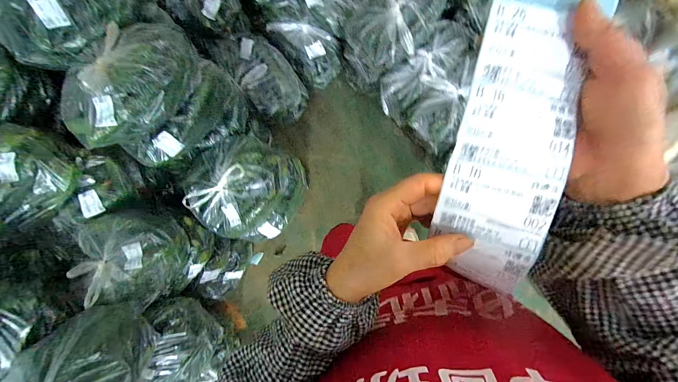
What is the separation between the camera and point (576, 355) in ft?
0.725

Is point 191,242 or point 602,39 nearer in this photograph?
point 602,39

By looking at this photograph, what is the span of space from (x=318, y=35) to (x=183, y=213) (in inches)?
32.85

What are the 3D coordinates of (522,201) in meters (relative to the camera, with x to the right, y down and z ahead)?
(0.124, 0.007, 0.194)

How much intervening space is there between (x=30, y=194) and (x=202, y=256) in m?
0.472

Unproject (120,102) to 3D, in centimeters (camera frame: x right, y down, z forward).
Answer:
(-51.6, -21.0, 68.2)

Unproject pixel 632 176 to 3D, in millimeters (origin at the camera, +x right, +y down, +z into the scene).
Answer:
(184, -9, 181)

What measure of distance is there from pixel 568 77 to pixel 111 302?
1.102 m

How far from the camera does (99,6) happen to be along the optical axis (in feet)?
2.434

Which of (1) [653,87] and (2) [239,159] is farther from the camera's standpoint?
(2) [239,159]

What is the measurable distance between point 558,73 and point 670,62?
108.1 cm

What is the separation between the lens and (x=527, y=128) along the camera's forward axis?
18.7 cm

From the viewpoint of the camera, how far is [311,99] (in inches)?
49.92

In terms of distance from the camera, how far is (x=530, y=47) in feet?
0.599

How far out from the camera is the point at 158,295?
2.825 feet

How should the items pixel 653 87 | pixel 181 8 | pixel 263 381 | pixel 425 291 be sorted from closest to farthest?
1. pixel 653 87
2. pixel 263 381
3. pixel 425 291
4. pixel 181 8

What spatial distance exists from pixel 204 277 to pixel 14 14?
873mm

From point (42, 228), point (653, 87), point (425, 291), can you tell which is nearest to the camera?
point (653, 87)

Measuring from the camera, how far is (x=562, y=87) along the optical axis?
0.616 feet

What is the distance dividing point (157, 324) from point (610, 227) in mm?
1020

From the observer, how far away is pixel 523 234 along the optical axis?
0.649ft

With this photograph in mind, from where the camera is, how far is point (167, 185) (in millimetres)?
1065
